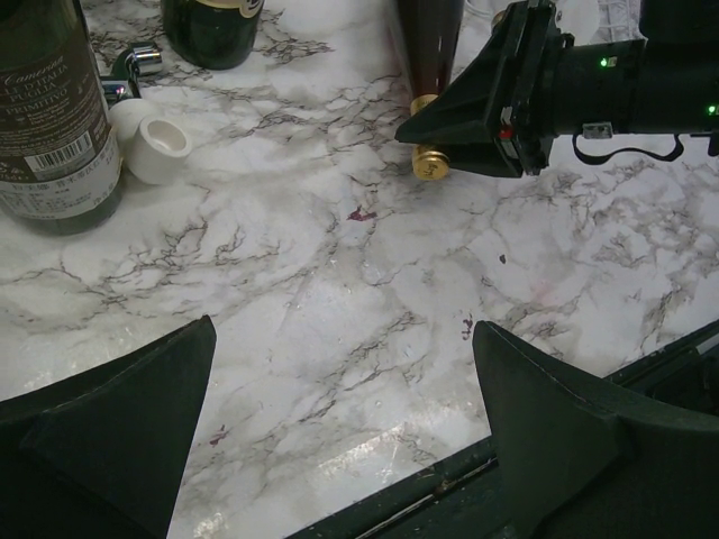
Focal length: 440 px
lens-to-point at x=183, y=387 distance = 12.3 cm.
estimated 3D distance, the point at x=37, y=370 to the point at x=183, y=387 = 20.5 cm.
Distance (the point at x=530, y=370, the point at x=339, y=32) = 42.1 cm.
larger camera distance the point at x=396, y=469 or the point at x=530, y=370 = The point at x=396, y=469.
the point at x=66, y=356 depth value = 27.1 cm.
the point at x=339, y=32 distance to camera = 42.7 cm.
